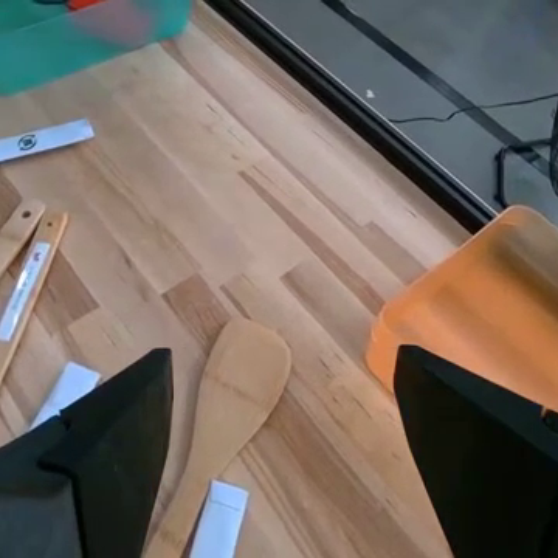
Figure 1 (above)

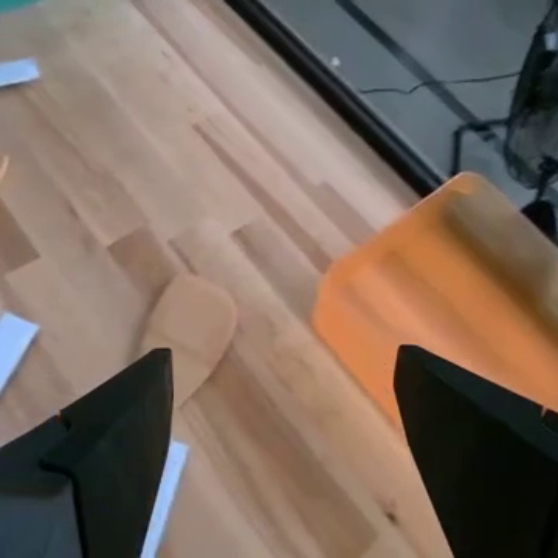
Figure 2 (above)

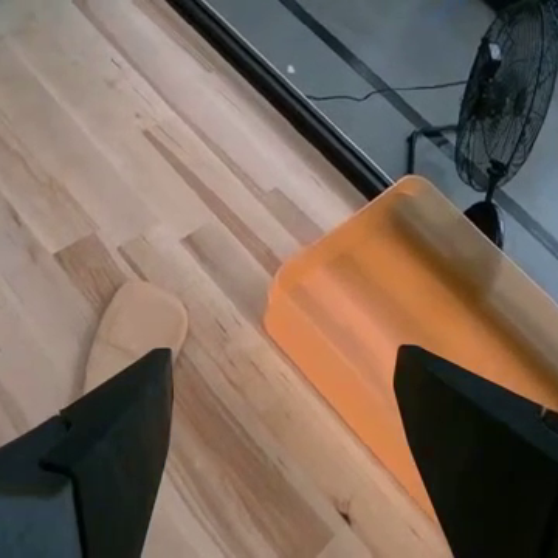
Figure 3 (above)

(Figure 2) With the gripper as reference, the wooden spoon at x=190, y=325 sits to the left.
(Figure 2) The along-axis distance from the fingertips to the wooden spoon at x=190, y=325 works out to 24.9 cm.
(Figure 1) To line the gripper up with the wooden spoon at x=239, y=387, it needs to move 1.6 cm to the left.
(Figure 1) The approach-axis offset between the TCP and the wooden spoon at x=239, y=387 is 23.1 cm.
